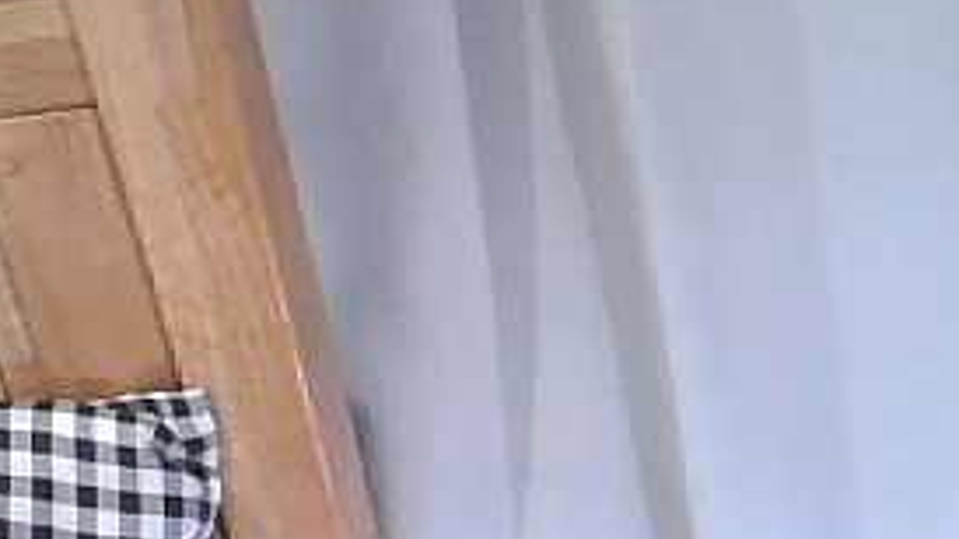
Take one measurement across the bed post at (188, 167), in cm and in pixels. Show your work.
Real size ≈ 7.2 cm
Opposite edges: (124, 184), (280, 145)
Size in pixels = √((280 - 124)² + (184 - 145)²) = 161 px
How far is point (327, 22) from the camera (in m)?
0.881
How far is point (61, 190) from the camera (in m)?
0.791
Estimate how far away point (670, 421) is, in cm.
88.2
